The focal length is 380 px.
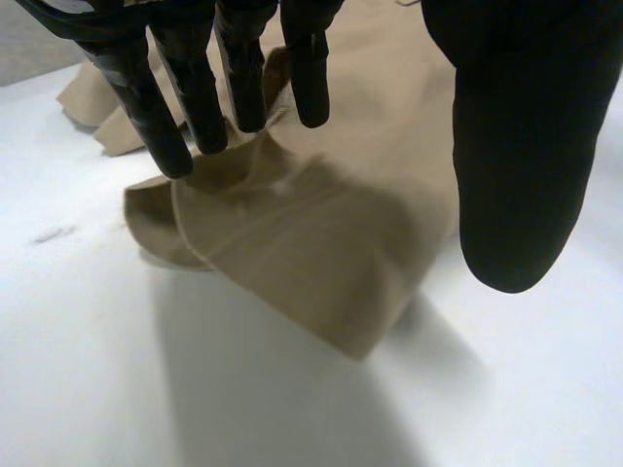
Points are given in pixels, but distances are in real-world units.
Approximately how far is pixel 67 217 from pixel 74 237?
0.100 feet

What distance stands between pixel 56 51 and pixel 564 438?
830 millimetres

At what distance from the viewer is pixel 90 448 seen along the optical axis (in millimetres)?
143

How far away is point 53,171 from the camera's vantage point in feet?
1.050

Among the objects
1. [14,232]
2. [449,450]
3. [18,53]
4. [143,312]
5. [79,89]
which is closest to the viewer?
[449,450]

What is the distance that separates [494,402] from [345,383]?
0.180ft

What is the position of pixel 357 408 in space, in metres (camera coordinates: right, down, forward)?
(0.017, 0.063, 0.140)

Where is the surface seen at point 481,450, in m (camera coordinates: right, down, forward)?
(0.058, 0.073, 0.129)

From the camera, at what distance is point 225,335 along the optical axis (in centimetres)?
16.7

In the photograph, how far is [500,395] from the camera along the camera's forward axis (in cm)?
14.1

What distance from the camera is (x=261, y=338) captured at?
0.538 ft

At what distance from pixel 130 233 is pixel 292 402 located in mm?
149

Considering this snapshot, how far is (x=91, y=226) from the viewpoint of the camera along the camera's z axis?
9.67 inches

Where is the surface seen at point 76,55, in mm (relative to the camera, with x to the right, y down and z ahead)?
(-411, -316, 660)

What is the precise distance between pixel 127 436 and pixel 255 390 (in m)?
0.051

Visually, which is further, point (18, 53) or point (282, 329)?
point (18, 53)

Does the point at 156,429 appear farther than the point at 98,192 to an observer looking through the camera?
No

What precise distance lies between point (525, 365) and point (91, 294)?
0.205m

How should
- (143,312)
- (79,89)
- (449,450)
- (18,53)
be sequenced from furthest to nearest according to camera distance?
(18,53) → (79,89) → (143,312) → (449,450)

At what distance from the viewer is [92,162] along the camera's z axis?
0.320 meters

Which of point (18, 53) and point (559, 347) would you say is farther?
point (18, 53)

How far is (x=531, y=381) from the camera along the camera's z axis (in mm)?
143

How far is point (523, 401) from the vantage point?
139 millimetres
